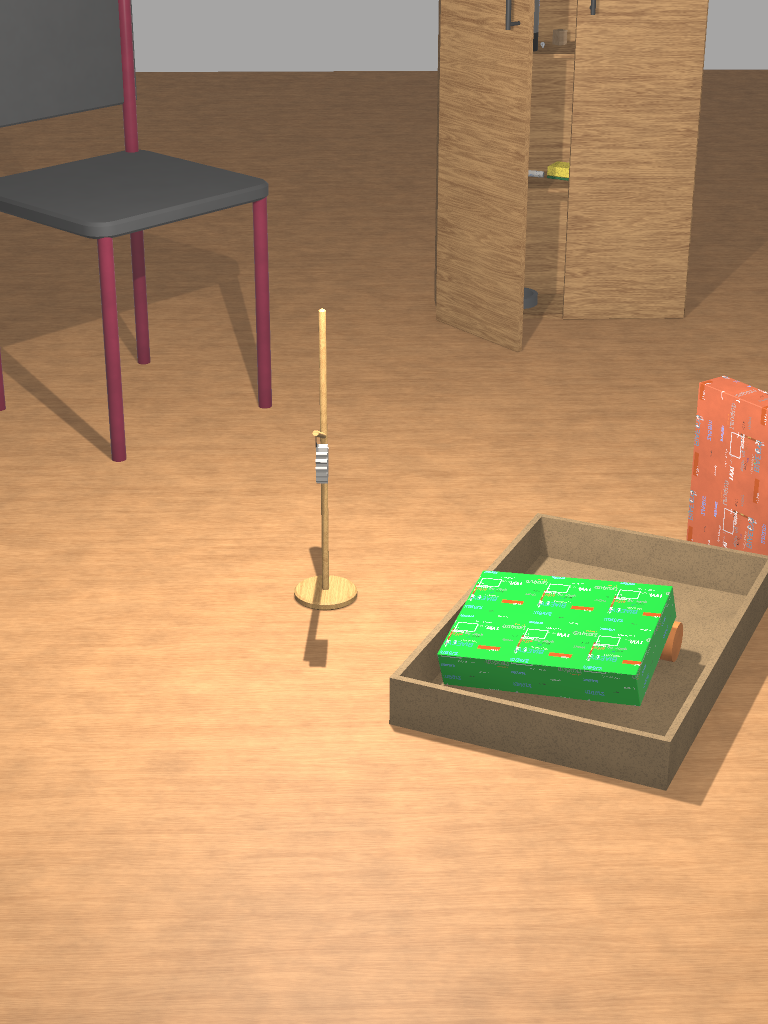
closest between the spot at (609, 230) and the spot at (298, 142): spot at (609, 230)
camera depth of the box at (559, 637) (metres): 2.52
closer: the spot at (708, 689) or the spot at (689, 466): spot at (708, 689)
the gear at (322, 463) camera depth (metres): 2.52
the spot at (638, 717) camera distance (metres): 2.49
the spot at (469, 773) depth (from camera) (metres): 2.37
